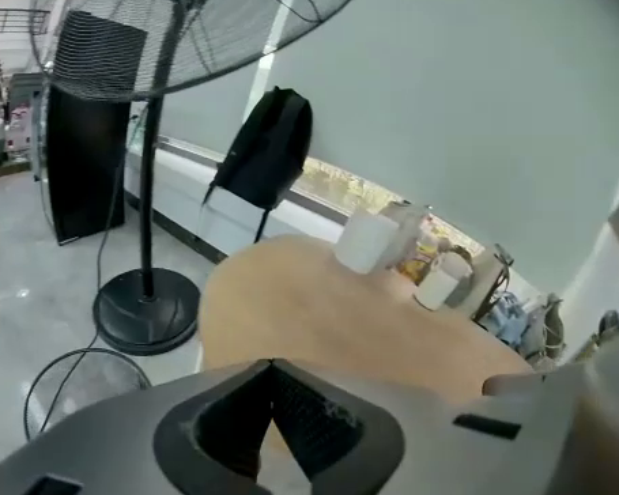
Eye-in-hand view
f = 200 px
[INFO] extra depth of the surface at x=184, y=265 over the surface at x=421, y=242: 145 millimetres
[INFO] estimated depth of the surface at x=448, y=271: 424 millimetres
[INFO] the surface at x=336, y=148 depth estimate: 836 millimetres
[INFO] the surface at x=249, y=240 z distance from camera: 835 millimetres
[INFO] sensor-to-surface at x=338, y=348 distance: 250 millimetres
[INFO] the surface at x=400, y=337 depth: 322 millimetres
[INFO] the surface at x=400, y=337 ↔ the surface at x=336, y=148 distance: 760 millimetres
